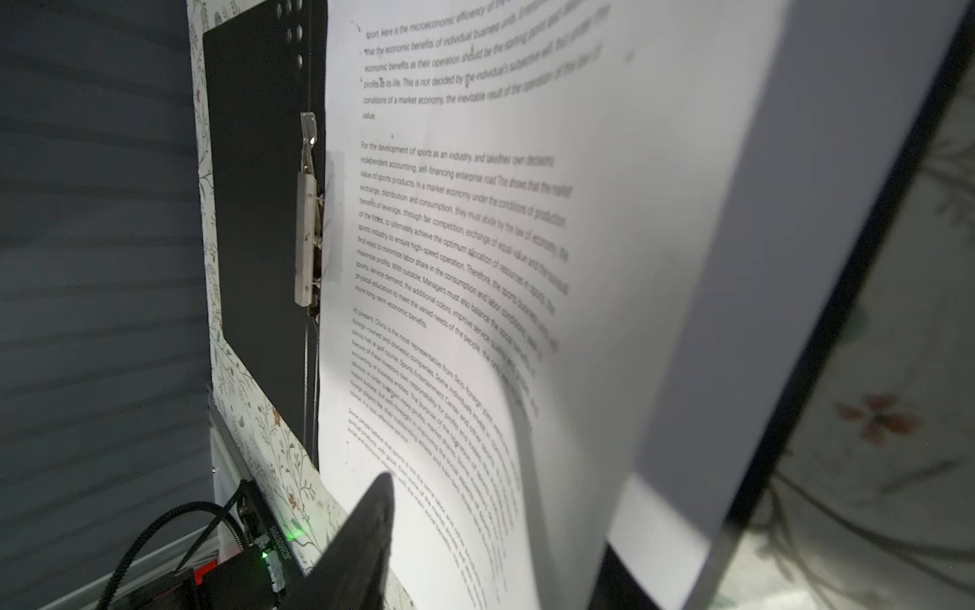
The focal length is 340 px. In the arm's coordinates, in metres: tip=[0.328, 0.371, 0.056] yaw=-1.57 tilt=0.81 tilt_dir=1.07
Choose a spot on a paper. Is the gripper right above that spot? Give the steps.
Paper: pixel (536, 132)
Going straight down, the gripper lands at: (539, 438)
Error right in the image ≈ -0.001 m
Error up in the image ≈ 0.097 m
Image right, in the arm's axes = (cos(yaw), sin(yaw)) = (cos(-1.57), sin(-1.57)) = (0.001, -1.000)
Image up, in the arm's axes = (-sin(yaw), cos(yaw)) = (1.000, 0.001)
Move = error right · image right + error up · image up = -0.001 · (0.001, -1.000) + 0.097 · (1.000, 0.001) = (0.097, 0.001) m
New position = tip + move = (0.328, 0.371) + (0.097, 0.001) = (0.425, 0.372) m
Distance to move = √(0.097² + 0.001²) = 0.097 m
Lined up (within 0.02 m)? 0.097 ≥ 0.02, so no
